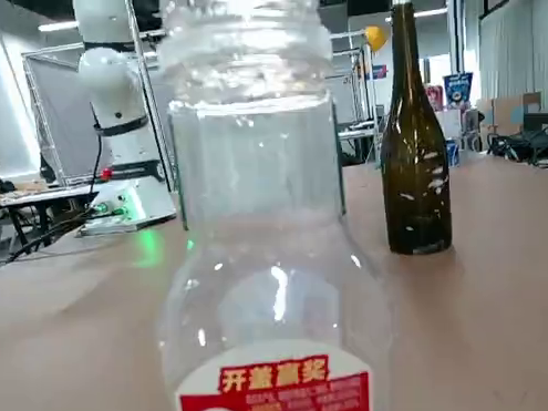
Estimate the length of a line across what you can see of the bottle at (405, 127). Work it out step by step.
Real span ~ 6.5 cm
Endpoints: (385, 129), (438, 125)
Apparent span = sqrt((438 - 385)**2 + (129 - 125)**2) = 53 px
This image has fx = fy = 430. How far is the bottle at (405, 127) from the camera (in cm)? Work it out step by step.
Depth = focal length * real span / apparent span = 430 * 6.5 / 53 = 52.7 cm
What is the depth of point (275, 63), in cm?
9.9
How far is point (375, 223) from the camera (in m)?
0.74
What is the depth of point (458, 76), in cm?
131.8
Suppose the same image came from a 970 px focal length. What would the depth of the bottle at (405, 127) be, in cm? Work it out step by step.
Depth = focal length * real span / apparent span = 970 * 6.5 / 53 = 119.0 cm
